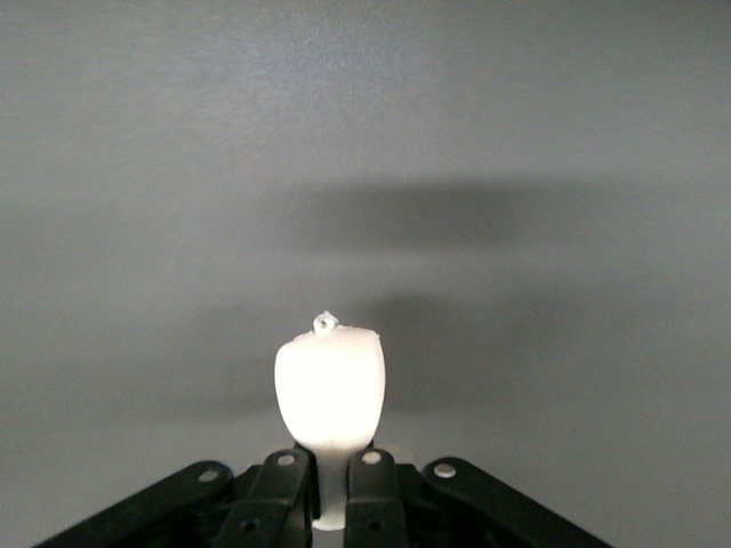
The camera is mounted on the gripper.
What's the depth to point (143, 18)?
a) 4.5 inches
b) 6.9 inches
b

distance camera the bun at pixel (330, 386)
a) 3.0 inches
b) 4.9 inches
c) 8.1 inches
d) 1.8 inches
b

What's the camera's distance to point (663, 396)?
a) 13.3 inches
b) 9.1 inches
b

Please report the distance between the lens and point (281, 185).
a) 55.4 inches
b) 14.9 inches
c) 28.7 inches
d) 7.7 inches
d

